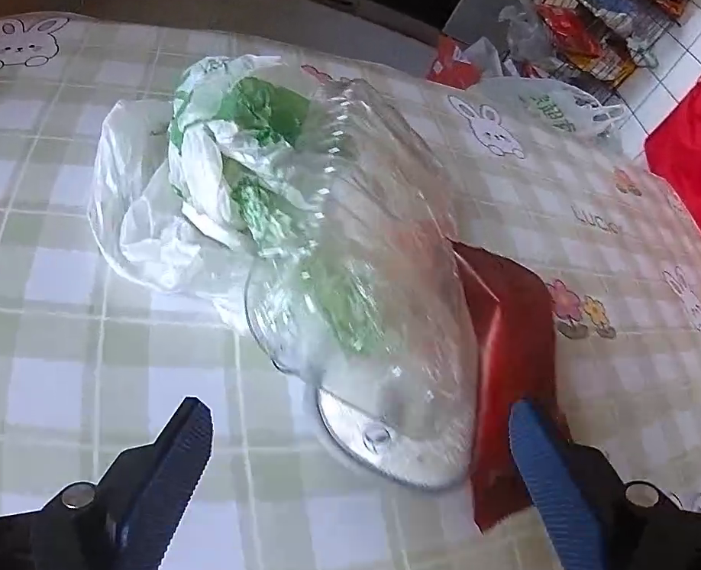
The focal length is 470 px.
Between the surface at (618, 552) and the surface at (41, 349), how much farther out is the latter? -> 11.7 centimeters
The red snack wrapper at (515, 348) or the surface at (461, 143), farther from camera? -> the surface at (461, 143)
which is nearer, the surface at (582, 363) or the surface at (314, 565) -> the surface at (314, 565)
